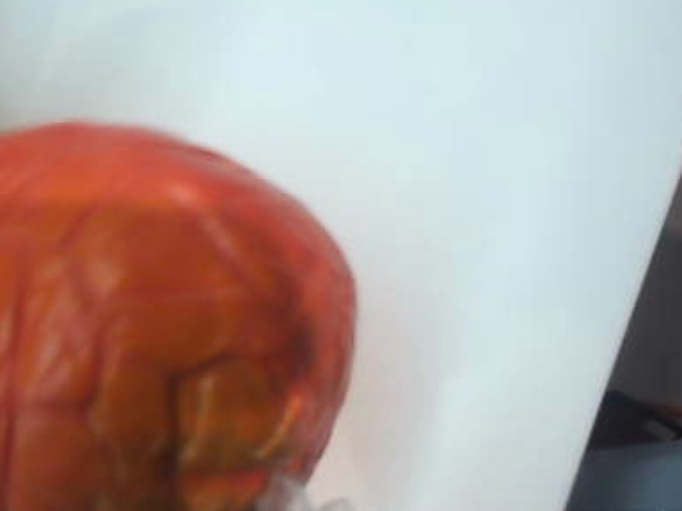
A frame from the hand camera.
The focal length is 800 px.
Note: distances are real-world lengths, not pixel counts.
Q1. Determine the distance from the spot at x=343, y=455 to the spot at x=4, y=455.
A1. 8.9 cm.

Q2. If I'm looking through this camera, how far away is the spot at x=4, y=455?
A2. 9.2 cm.

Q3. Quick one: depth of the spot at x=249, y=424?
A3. 9.7 cm.

